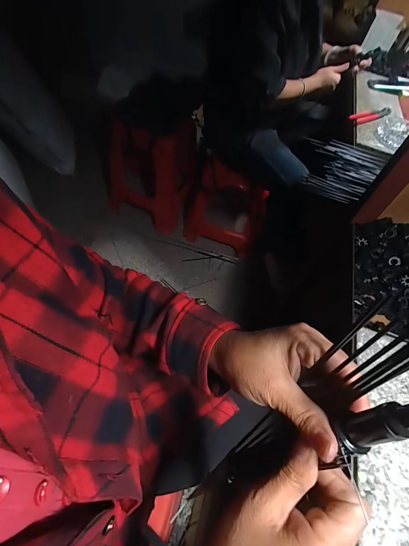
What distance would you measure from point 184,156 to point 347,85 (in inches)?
31.31

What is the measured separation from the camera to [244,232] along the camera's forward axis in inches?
55.45

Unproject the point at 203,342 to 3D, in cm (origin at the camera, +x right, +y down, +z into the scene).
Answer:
(0.0, 6.3, 25.1)

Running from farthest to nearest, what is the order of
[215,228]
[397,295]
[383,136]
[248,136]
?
1. [215,228]
2. [248,136]
3. [383,136]
4. [397,295]

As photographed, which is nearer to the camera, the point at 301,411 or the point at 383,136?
the point at 301,411

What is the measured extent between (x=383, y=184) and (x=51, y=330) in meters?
0.554

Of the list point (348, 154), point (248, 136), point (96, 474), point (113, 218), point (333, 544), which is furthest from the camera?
point (113, 218)

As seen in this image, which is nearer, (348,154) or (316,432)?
(316,432)

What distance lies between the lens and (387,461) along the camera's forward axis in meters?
0.314

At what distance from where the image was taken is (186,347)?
261mm

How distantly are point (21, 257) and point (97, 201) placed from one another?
5.470ft

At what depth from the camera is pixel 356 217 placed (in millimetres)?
551

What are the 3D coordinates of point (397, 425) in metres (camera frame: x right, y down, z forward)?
(0.101, 0.080, 0.144)

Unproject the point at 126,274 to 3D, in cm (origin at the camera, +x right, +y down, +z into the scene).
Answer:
(-9.6, 0.2, 34.3)

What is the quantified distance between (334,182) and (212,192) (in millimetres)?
941

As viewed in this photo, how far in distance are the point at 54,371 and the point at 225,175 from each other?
1.243m

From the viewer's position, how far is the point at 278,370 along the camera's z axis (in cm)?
20.8

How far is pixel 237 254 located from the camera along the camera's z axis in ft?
5.005

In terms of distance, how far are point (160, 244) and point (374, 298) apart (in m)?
1.274

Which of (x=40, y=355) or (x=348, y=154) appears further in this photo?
(x=348, y=154)

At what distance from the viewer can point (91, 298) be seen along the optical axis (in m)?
0.273

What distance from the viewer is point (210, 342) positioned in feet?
0.816

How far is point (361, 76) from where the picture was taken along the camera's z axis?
111.0cm
